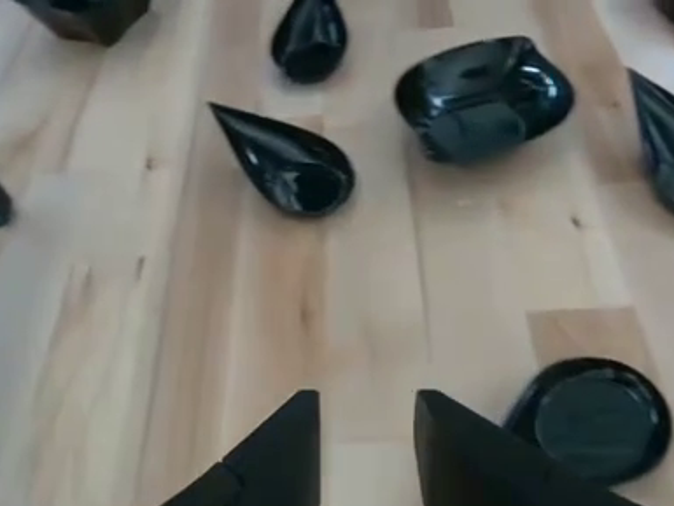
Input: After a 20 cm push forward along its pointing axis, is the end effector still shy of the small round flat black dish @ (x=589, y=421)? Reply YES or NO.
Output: NO
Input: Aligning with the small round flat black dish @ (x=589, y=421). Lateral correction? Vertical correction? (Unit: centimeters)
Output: 8.9 to the right; 5.0 down
